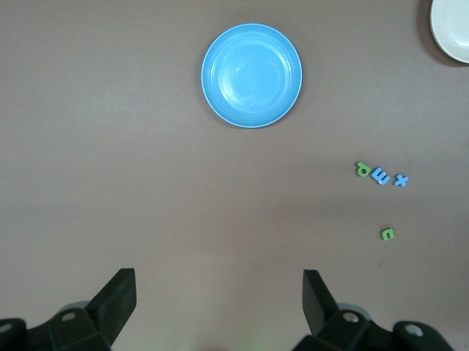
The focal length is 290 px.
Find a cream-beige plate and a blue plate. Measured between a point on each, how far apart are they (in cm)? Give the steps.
Cream-beige plate: at (450, 30), depth ≈ 55.4 cm
Blue plate: at (252, 75), depth ≈ 57.9 cm
Gap across the image ≈ 39.5 cm
Depth gap = 57.9 − 55.4 = 2.5 cm
Distance = √(gap across the image² + depth gap²) = √(39.5² + 2.5²) = 39.6 cm
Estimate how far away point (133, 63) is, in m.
0.582
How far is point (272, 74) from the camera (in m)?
0.578
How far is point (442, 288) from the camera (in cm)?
65.8
